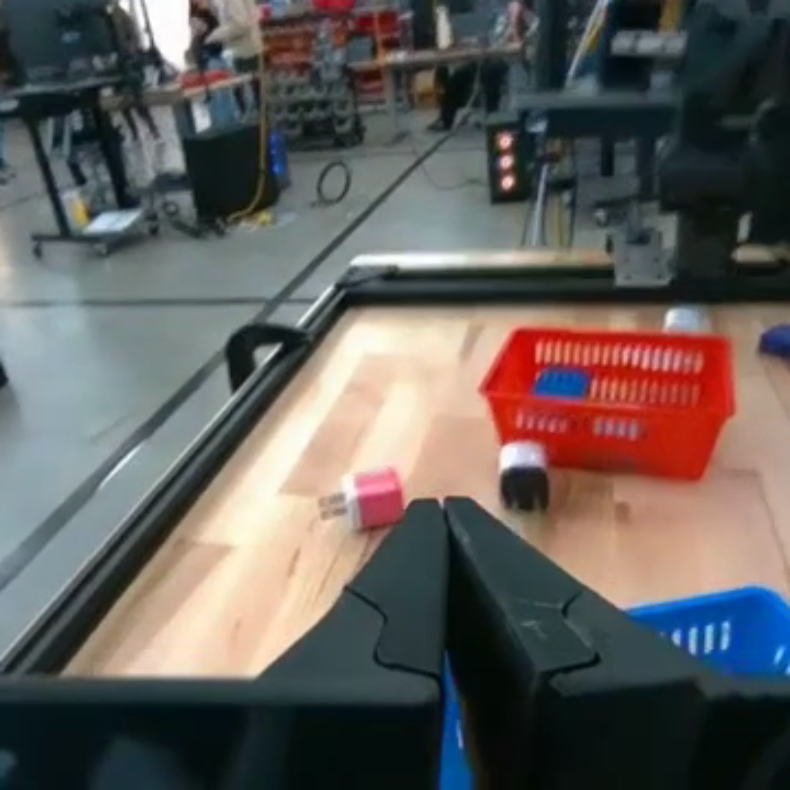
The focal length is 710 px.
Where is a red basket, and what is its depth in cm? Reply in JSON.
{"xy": [641, 426], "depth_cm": 42.9}
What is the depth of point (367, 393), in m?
0.591
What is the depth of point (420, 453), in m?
0.506
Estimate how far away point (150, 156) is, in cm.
470.9
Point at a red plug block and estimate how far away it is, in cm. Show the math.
Pixel: (367, 501)
Opposite edges: (356, 472), (367, 528)
Size in pixels = √((367 − 356)² + (528 − 472)²) = 57 px
True size ≈ 3.4 cm
Depth = focal length × true size ÷ size in pixels = 710 × 3.4 ÷ 57 = 42.4 cm
